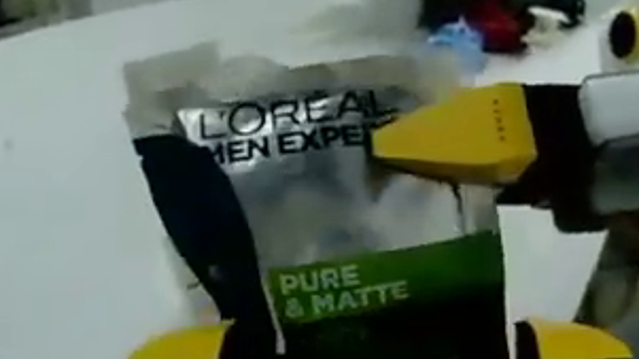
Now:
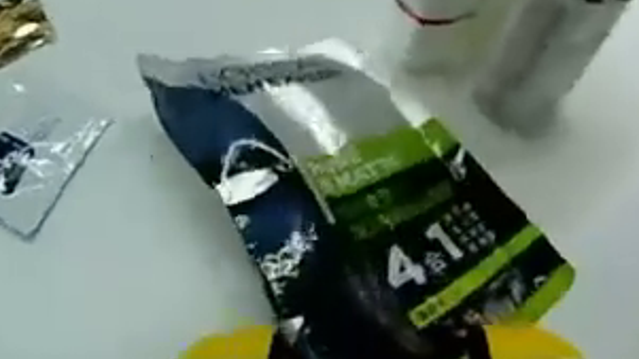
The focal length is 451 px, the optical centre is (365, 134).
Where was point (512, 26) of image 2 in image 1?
hidden
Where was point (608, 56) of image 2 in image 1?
hidden
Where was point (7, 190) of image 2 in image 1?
out of view
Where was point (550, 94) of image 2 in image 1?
hidden
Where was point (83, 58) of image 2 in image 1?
[8, 340]
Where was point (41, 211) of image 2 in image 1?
out of view
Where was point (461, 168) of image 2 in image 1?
out of view
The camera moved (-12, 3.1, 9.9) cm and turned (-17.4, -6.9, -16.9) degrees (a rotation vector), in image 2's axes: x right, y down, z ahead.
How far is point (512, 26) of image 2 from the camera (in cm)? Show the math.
In image 1: hidden, so can't triangulate
Depth ≈ 18.7 cm
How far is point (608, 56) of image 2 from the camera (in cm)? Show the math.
In image 1: hidden, so can't triangulate
Depth ≈ 31.1 cm
